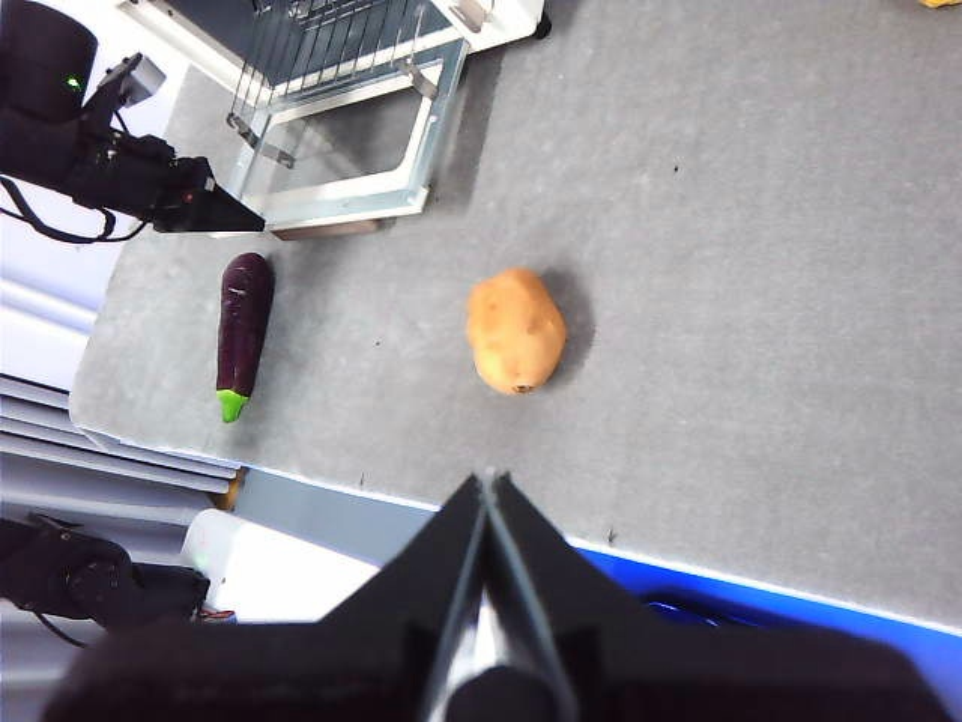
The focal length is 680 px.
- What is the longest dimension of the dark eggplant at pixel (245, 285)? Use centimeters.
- 16.0 cm
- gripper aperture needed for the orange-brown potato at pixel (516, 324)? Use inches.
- 2.4 in
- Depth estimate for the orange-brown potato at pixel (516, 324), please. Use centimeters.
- 43.3 cm
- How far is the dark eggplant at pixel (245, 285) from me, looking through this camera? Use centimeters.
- 66.0 cm
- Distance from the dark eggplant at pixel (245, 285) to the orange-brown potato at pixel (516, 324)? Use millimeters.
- 345 mm
